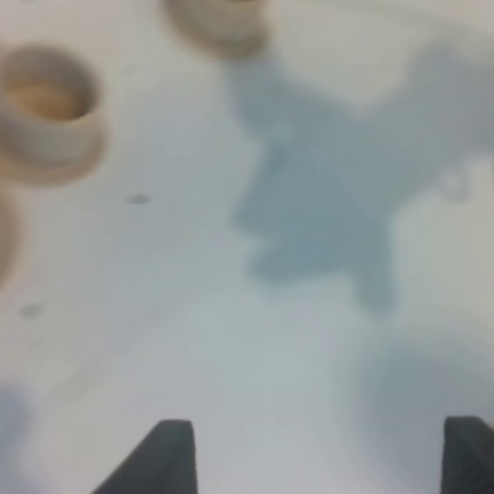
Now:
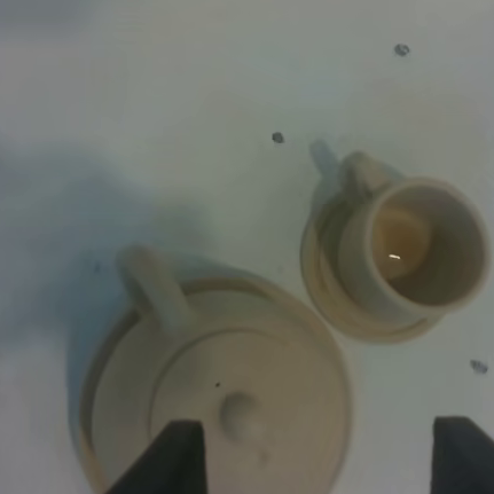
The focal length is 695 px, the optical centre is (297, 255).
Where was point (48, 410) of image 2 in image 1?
out of view
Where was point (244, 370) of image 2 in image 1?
out of view
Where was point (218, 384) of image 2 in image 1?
out of view
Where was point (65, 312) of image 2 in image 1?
out of view
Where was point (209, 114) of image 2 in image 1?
out of view
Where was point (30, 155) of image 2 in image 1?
out of view
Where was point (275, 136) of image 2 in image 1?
out of view
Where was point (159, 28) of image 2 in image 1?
out of view
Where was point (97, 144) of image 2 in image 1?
out of view
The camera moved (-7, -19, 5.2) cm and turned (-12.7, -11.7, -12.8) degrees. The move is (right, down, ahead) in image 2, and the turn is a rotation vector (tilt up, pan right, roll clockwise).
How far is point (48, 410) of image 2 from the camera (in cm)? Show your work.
Same point in image 1: out of view, so can't triangulate
Depth ≈ 27.4 cm
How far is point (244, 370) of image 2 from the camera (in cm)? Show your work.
Same point in image 1: out of view, so can't triangulate
Depth ≈ 22.3 cm
